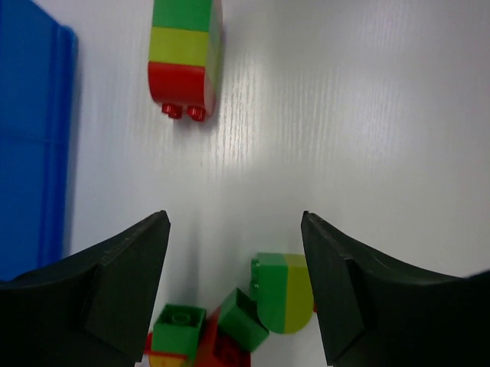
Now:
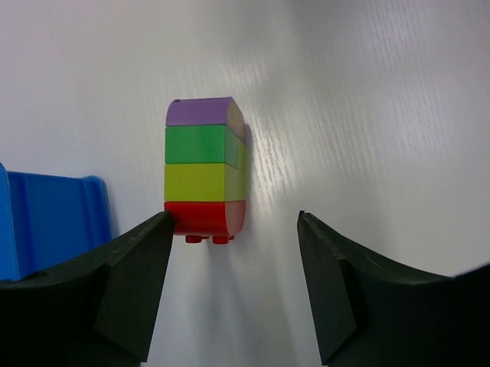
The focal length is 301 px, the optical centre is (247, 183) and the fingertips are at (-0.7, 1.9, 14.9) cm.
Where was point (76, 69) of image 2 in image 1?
out of view
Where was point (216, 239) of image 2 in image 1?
[191, 110]
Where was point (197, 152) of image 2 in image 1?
[184, 19]
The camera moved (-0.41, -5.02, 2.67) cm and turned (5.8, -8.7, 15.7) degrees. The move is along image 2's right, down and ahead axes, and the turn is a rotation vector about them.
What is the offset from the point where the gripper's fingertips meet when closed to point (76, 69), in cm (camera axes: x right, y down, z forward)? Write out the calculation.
Same point in image 1: out of view, so can't triangulate
Estimated depth ≈ 23.2 cm
Right of the camera ≈ -13.4 cm
Down from the camera ≈ -9.0 cm
Offset = (right, down, depth) - fingertips = (-13.4, -9.0, 23.2) - (-0.7, 1.9, 14.9) = (-12.7, -10.9, 8.3) cm
If I closed now, would that point be between the fingertips? no
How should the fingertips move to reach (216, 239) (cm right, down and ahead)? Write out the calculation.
Same point in image 1: (191, 110)
Lens distortion: small
Corrected for the turn = (191, 110) rotated by (-5.8, 8.7, -15.7) degrees = (225, 153)
Shift in y = 153 - 239 = -86 px
Pixels from centre = 153 - 183 = -30 px
Depth = (focal length × move down - pixels from centre × move ahead) / shift = (301 × (-5.02) - (-30) × 2.67) / (-86) = (-1511.02 - (-80.1)) / (-86) = -1430.92 / (-86) = 16.6 cm
Right of the camera = (x - centre x) × depth / focal length = (216 - 247) × 16.6 / 301 = -1.7 cm
Down from the camera = (y - centre y) × depth / focal length = (239 - 183) × 16.6 / 301 = 3.1 cm
Offset = (right, down, depth) - fingertips = (-1.7, 3.1, 16.6) - (-0.7, 1.9, 14.9) = (-1.0, 1.2, 1.7) cm
If I closed now, would that point be between the fingertips? no
